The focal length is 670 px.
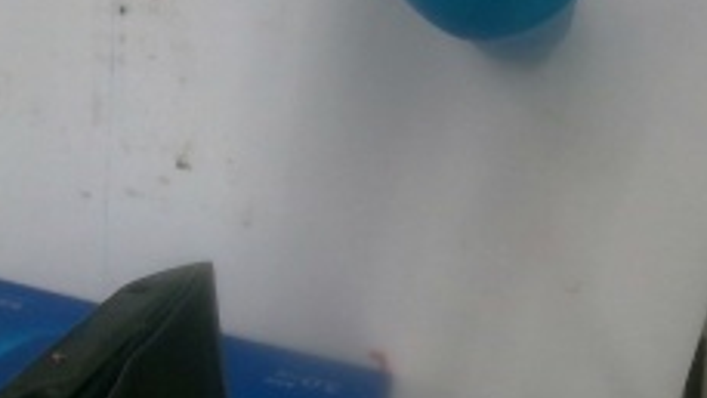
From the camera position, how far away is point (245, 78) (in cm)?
32.5

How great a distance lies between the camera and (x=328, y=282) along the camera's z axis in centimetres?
33.1

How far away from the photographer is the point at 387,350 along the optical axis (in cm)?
32.9

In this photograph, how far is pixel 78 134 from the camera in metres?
0.355

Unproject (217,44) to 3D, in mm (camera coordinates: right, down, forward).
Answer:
(-62, -71, 326)

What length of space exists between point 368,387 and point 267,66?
6.19 inches

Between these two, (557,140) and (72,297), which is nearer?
(557,140)

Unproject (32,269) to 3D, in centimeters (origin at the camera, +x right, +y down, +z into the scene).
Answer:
(-17.0, 3.9, 37.7)

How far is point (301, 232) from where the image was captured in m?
0.331

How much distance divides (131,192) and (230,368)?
104mm

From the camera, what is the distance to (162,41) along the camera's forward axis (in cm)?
33.3

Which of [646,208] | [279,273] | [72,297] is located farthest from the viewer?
[72,297]

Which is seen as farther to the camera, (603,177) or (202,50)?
(202,50)

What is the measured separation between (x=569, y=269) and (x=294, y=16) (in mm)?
170

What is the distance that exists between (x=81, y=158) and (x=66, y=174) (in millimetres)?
13

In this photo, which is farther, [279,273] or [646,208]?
[279,273]

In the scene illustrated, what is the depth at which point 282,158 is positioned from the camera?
1.072ft

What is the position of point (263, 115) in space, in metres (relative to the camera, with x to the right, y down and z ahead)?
(-0.041, -0.039, 0.326)

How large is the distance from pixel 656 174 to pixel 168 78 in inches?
9.05

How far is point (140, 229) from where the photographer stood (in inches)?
13.96

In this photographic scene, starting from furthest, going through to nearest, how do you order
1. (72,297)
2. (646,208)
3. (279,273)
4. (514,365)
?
(72,297) → (279,273) → (514,365) → (646,208)

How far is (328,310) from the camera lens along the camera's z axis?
33.4cm

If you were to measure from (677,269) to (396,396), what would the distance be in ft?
0.487
